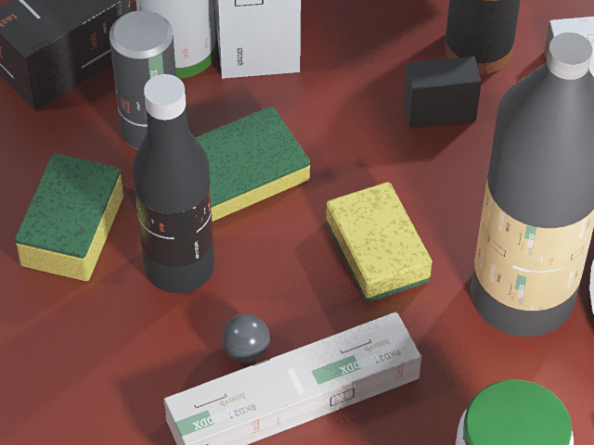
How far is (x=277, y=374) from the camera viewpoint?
1420mm

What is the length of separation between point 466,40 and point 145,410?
17.78 inches

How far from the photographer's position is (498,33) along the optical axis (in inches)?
63.22

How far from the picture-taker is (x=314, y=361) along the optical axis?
142.7 centimetres

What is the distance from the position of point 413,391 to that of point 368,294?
93 mm

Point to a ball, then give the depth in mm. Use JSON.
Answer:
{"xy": [245, 337], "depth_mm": 1439}

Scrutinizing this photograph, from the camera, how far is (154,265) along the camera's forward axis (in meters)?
1.48

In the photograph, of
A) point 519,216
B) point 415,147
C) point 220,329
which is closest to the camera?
point 519,216

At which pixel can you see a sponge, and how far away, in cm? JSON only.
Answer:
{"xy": [70, 217], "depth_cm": 150.2}

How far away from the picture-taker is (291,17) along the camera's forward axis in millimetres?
1585

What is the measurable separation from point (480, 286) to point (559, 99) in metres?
0.24

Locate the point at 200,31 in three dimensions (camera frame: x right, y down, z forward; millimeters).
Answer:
(-86, -171, 1602)

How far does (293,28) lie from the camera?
62.87 inches

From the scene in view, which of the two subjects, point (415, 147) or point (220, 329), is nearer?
point (220, 329)

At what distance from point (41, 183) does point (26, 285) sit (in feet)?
0.29

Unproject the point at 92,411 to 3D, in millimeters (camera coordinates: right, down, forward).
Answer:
(-164, 151, 1442)

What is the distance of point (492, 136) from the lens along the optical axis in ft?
5.27

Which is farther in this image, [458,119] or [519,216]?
[458,119]

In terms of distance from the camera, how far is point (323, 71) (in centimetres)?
164.8
